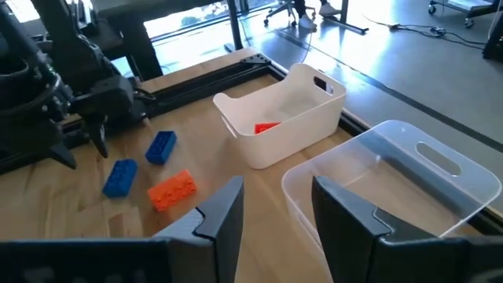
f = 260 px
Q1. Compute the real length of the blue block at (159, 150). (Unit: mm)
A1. approximately 68 millimeters

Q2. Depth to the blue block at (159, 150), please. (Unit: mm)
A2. approximately 445 millimeters

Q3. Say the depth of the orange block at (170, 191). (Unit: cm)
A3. approximately 37 centimeters

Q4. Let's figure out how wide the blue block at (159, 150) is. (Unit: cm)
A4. approximately 4 centimeters

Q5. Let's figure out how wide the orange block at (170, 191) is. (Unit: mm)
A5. approximately 37 millimeters

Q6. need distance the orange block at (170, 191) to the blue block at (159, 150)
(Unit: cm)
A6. approximately 10 centimeters

